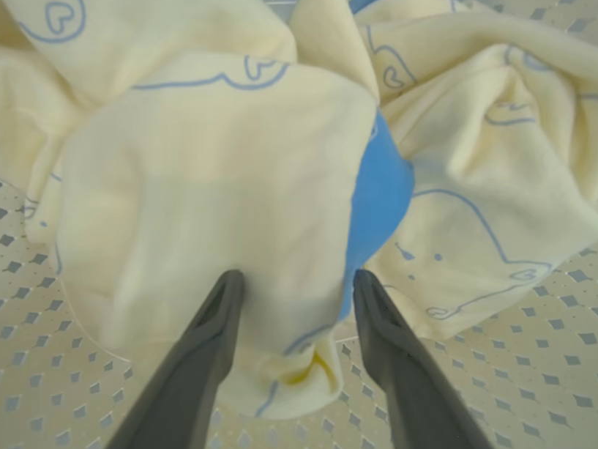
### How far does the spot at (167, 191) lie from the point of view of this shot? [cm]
11.2

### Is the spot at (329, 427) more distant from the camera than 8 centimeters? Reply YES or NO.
YES.

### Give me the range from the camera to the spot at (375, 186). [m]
0.108

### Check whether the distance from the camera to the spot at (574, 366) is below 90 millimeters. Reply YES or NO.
NO.

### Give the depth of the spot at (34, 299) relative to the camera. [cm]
14.7

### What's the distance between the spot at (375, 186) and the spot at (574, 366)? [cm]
12.0

